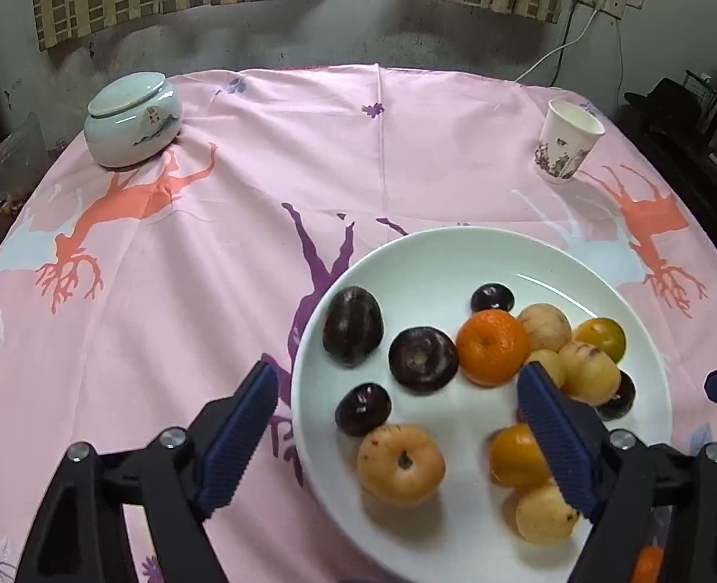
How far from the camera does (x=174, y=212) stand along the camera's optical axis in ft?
0.99

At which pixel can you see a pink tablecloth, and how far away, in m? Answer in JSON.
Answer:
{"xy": [231, 222], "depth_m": 0.307}

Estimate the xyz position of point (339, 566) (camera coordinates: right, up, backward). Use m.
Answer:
(-0.015, -0.152, -0.159)

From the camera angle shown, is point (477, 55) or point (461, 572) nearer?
point (461, 572)

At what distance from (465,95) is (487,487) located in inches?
20.05

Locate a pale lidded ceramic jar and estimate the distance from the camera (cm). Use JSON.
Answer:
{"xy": [133, 127], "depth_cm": 32.5}

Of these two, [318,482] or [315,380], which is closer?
[318,482]

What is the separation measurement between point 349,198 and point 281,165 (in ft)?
0.29

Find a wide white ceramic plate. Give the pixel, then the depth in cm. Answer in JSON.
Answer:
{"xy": [438, 259], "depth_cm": 26.2}

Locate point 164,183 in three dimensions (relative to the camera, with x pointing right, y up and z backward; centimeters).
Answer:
(-20.7, 10.9, -33.5)

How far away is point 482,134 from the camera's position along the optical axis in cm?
41.2

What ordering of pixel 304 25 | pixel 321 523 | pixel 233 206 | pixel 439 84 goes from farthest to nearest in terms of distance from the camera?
1. pixel 304 25
2. pixel 439 84
3. pixel 233 206
4. pixel 321 523

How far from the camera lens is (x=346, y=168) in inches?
14.21

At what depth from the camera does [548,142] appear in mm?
340

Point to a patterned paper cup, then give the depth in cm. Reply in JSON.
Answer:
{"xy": [570, 140], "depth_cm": 31.7}

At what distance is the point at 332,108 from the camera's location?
42.6 cm

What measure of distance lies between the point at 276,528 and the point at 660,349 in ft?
1.07

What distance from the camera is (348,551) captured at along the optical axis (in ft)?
0.54

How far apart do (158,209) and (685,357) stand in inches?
20.35

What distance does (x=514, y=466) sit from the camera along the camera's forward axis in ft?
0.54

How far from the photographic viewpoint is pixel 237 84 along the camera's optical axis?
0.47 meters
